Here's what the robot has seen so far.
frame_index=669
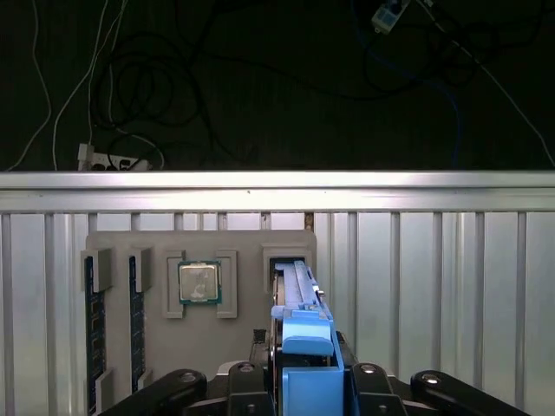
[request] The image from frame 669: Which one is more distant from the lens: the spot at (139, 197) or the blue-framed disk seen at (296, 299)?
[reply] spot at (139, 197)
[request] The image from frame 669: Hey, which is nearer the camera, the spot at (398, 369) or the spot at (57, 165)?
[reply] spot at (398, 369)
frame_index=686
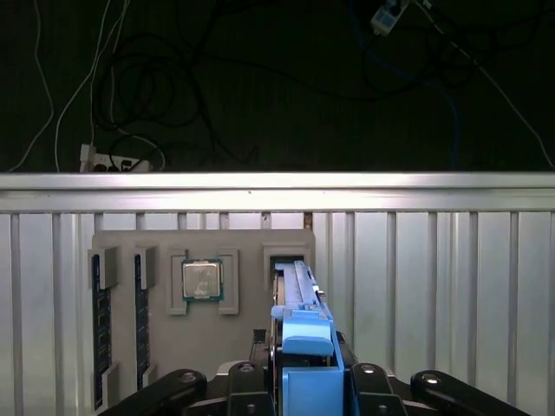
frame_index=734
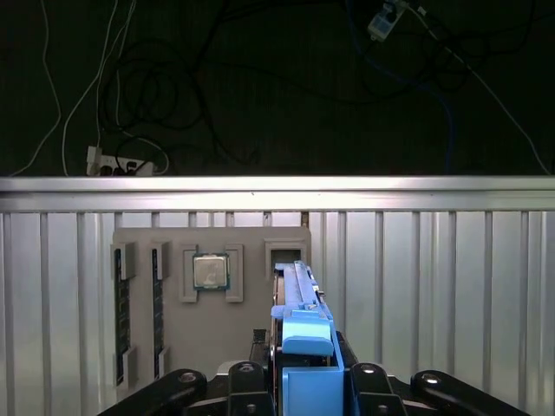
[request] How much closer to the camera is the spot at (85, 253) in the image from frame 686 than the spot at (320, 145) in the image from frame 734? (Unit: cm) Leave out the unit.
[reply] 88.4
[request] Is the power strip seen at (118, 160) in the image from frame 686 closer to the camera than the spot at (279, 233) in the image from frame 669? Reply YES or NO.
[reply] NO.
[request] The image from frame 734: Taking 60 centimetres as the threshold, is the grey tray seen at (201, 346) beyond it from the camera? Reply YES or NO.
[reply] NO.
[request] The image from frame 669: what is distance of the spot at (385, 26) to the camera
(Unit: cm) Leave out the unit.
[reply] 114.0
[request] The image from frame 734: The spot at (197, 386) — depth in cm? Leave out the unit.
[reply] 9.8
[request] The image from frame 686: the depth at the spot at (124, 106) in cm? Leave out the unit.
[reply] 115.4
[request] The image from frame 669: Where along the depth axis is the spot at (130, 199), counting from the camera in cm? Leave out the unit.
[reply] 31.4
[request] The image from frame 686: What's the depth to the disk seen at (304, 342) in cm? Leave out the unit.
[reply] 12.1
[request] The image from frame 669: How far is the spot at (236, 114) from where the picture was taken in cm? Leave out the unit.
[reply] 114.8
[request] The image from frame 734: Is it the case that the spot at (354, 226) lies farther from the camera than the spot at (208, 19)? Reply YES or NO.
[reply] NO.
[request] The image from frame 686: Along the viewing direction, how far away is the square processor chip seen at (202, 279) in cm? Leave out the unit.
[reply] 30.6
